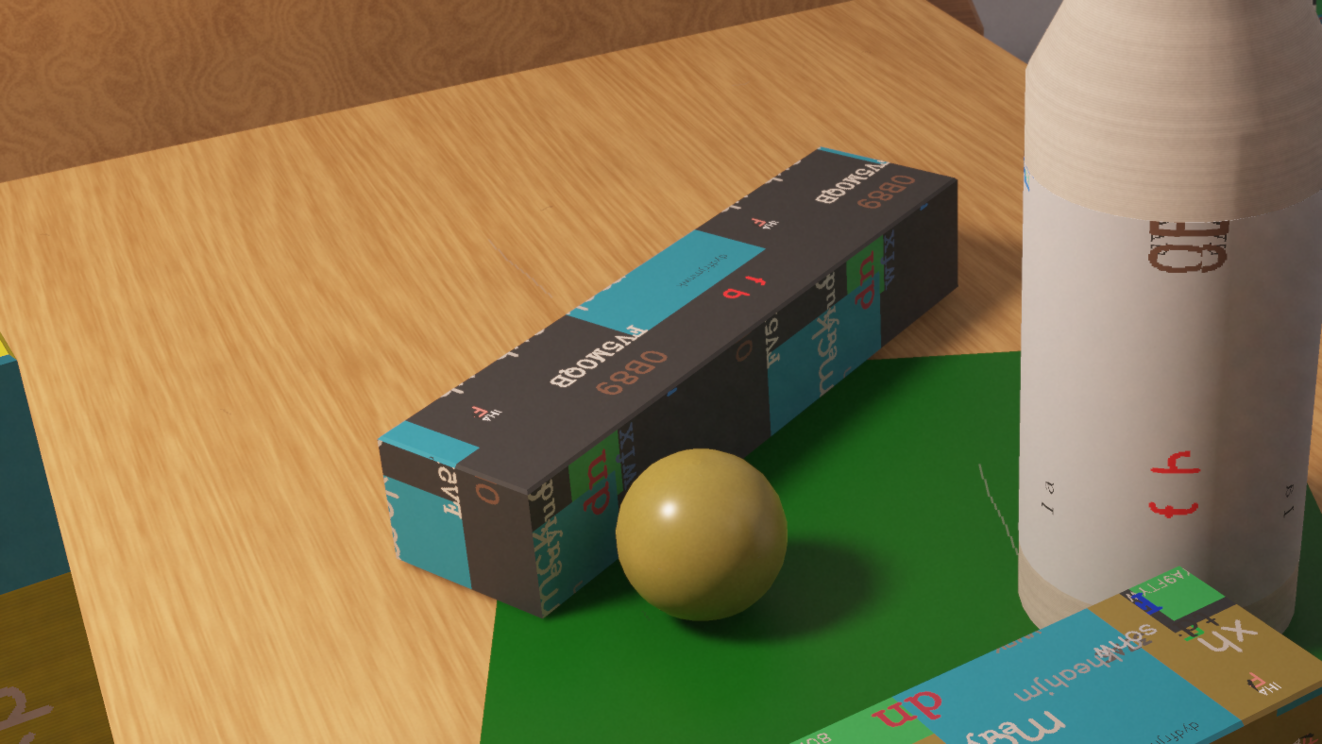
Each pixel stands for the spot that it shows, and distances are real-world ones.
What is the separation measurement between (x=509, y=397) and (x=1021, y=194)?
0.767 ft

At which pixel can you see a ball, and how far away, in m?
(702,534), 0.479 m

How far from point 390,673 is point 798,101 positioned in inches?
13.37

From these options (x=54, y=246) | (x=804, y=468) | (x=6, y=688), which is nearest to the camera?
(x=6, y=688)

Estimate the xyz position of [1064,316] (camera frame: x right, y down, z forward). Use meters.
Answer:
(0.084, -0.011, 0.445)

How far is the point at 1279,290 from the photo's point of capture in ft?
1.415

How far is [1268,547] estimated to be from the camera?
46.4 centimetres

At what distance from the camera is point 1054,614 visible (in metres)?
0.484

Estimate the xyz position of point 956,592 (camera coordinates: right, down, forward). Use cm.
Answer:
(6.9, 5.2, 50.6)

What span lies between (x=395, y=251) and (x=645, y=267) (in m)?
0.133

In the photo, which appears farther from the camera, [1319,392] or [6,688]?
[1319,392]

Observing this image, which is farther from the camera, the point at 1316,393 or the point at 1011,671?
the point at 1316,393

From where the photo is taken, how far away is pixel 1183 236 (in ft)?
1.382

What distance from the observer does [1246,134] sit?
0.411m

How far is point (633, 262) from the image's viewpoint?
67.0cm

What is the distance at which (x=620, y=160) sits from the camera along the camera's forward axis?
29.01 inches

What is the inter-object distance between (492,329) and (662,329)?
0.330 feet

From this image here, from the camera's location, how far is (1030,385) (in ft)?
1.530
